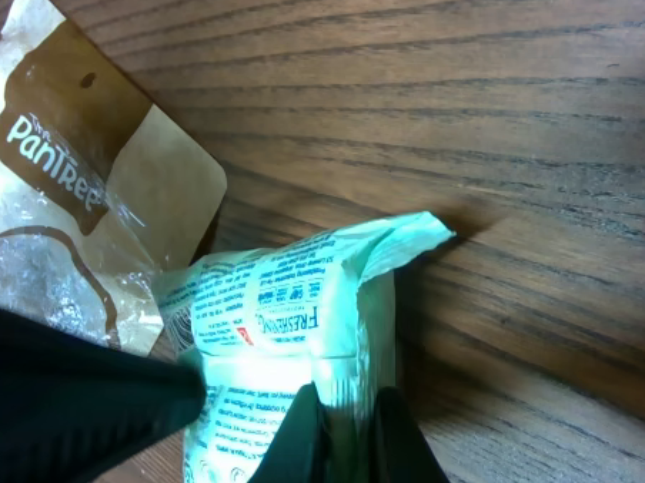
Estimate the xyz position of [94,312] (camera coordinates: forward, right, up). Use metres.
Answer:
(0.200, -0.094, -0.030)

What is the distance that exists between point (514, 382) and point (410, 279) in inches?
1.34

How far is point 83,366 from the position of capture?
13.1cm

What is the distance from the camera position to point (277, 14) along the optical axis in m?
0.131

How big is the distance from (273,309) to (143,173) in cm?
10.0

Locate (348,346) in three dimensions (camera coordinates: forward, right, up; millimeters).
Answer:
(81, 5, -19)

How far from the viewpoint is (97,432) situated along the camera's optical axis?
13.3cm

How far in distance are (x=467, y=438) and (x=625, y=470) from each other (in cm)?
3.5

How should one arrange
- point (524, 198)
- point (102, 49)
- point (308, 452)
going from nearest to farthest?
1. point (308, 452)
2. point (524, 198)
3. point (102, 49)

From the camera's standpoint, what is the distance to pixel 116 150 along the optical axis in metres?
0.181

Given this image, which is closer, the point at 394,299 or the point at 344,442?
the point at 344,442

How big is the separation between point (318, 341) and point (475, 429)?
55 millimetres

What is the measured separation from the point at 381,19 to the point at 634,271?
79mm

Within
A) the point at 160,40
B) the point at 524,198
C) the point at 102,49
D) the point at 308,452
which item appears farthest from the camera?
the point at 102,49

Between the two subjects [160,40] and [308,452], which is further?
[160,40]

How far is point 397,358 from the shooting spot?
0.395ft

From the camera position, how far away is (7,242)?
213 millimetres

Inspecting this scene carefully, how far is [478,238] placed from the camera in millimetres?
103

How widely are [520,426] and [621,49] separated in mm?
82

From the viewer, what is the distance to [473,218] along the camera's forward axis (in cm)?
10.3

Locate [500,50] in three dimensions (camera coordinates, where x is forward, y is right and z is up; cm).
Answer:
(9.3, 3.7, 4.0)

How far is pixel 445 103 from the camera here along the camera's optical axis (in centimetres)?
10.3

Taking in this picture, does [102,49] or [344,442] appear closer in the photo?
[344,442]
